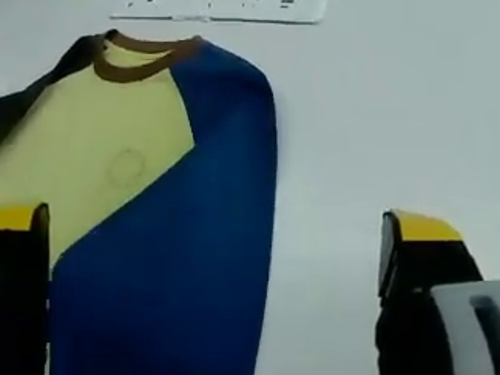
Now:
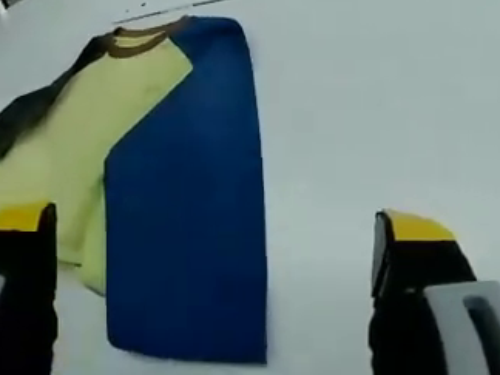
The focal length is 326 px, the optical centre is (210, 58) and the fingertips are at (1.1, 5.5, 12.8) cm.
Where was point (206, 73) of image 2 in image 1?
[212, 138]
